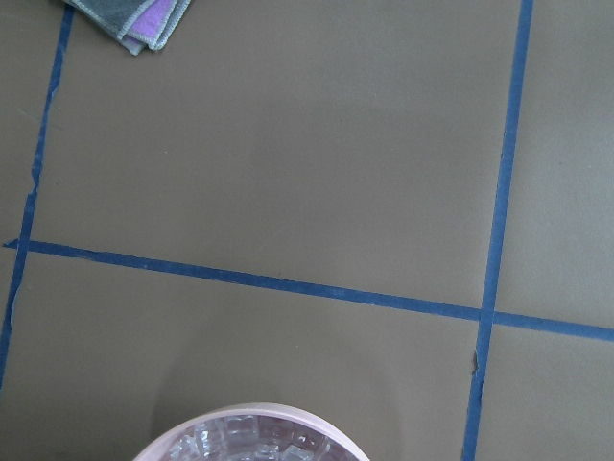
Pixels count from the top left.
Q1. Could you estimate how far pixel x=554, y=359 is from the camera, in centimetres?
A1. Approximately 35.7cm.

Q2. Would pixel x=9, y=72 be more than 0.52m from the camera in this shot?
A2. No.

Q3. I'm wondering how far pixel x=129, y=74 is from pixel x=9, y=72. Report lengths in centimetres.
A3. Approximately 11.5cm.

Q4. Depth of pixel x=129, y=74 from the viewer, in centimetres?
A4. Approximately 39.8cm.

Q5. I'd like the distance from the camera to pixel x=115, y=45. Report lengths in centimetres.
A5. Approximately 40.1cm.

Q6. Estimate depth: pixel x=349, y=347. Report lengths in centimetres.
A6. Approximately 36.9cm.

